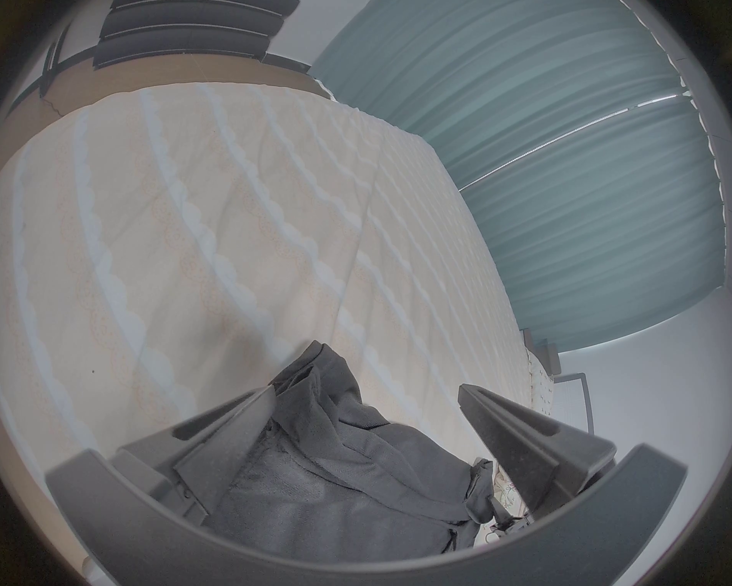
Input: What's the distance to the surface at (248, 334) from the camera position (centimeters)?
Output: The z-distance from the camera to the surface at (248, 334) is 14 cm.
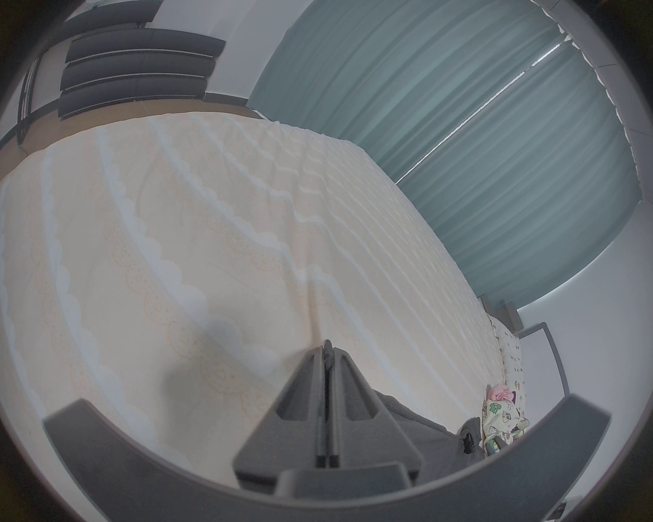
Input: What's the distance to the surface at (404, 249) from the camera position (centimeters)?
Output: The z-distance from the camera to the surface at (404, 249) is 44 cm.
